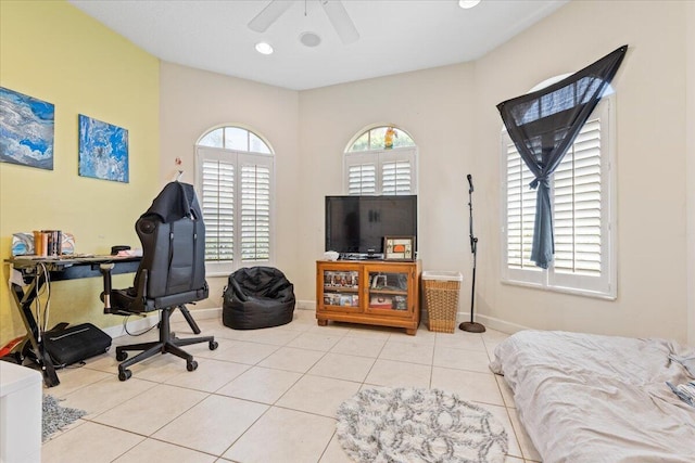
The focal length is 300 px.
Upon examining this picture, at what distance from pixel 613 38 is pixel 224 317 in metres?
4.28

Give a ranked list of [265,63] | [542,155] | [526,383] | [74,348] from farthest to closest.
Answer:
1. [265,63]
2. [542,155]
3. [74,348]
4. [526,383]

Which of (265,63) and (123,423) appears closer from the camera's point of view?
(123,423)

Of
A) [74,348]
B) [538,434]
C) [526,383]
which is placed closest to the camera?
[538,434]

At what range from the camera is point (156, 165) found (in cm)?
339

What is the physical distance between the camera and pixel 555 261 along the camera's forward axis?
2654 mm

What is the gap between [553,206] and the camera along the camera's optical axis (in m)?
2.66

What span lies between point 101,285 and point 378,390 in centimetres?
278

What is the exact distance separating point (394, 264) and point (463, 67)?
2.39m

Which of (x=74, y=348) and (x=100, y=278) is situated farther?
(x=100, y=278)

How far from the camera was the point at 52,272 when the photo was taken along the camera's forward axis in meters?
2.30

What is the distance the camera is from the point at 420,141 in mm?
3596

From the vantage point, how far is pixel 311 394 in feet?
6.22

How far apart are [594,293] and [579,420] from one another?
1.59m

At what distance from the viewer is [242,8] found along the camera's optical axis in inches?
104

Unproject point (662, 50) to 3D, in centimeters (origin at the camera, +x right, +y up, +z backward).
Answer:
(215, 124, -206)

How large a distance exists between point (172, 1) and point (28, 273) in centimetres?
242

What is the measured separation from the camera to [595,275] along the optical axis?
7.89 feet

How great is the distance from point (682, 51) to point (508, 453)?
2714 mm

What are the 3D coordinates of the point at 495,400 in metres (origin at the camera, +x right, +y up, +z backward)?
(0.89, -1.01, -1.81)

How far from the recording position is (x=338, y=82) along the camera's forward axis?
393cm

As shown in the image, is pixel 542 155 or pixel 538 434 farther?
pixel 542 155

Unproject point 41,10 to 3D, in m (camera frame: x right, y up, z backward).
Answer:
(-2.45, 1.78, -2.42)
